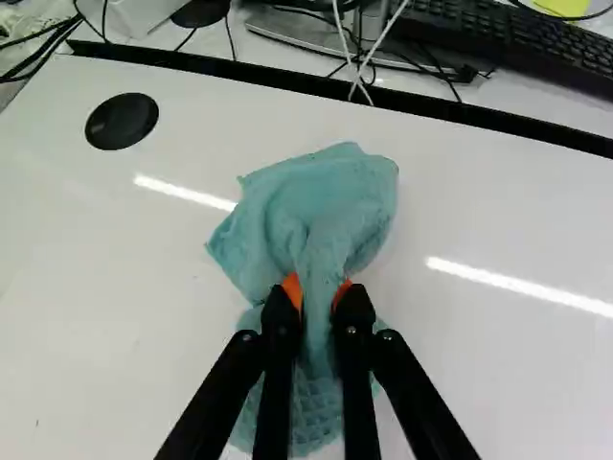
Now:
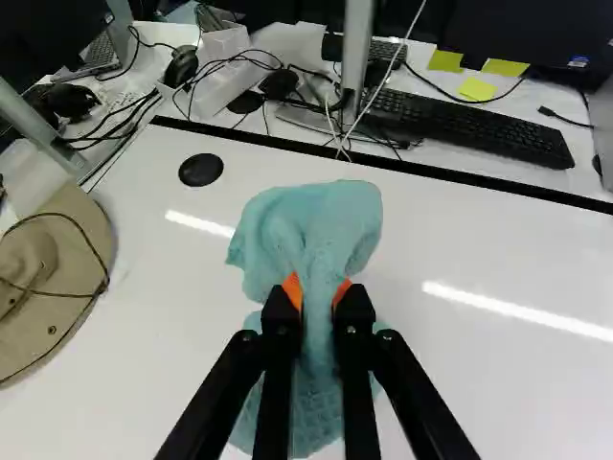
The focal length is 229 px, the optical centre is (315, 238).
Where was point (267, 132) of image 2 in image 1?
[233, 55]
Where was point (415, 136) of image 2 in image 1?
[484, 60]
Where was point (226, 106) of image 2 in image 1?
[170, 18]
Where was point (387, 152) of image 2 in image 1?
[436, 88]
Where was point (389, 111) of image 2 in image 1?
[440, 15]
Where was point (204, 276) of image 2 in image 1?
[114, 316]
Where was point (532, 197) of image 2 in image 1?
out of view
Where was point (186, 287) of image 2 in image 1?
[82, 338]
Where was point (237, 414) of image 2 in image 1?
on the gripper
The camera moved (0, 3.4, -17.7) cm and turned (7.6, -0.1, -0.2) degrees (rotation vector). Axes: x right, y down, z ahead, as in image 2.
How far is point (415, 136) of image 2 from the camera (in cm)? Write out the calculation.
Same point in image 1: (484, 60)
Lens distortion: small
With the camera's turn undone = (484, 60) rotated by (-7.6, 0.1, 0.2) degrees = (471, 105)
Shift in x = 471 - 415 = 56 px
Pixels from centre = 471 - 315 = 156 px
Depth = (focal length * move right - pixels from centre * move ahead) / shift = (229 * 0 - 156 * (-17.7)) / 56 = (0 - (-2761.2)) / 56 = 2761.2 / 56 = 49.3 cm
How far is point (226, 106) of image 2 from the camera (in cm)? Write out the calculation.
Same point in image 1: (170, 18)
Lens distortion: too large to triangulate
Depth ≈ 54.5 cm
